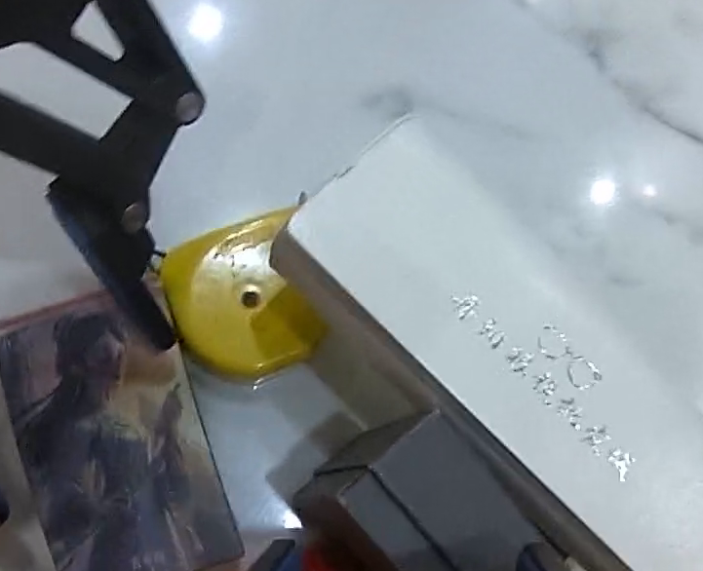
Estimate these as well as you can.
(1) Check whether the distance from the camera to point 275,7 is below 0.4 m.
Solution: Yep
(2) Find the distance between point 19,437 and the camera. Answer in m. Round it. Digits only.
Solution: 0.20
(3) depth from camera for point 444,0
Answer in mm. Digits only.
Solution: 298
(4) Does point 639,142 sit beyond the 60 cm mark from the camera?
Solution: Nope
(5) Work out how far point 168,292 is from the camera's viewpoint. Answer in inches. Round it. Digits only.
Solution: 9
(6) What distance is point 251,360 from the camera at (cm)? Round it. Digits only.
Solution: 22
